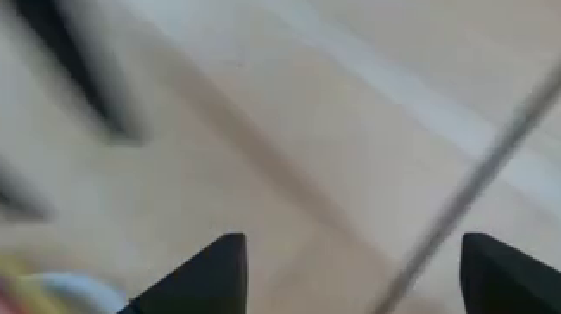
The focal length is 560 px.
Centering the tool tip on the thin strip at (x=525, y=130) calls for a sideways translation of 4.8 centimeters right.
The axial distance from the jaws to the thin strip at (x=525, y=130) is 5.5 centimeters.
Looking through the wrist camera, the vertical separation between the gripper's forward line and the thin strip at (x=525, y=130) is 1.0 centimeters up.
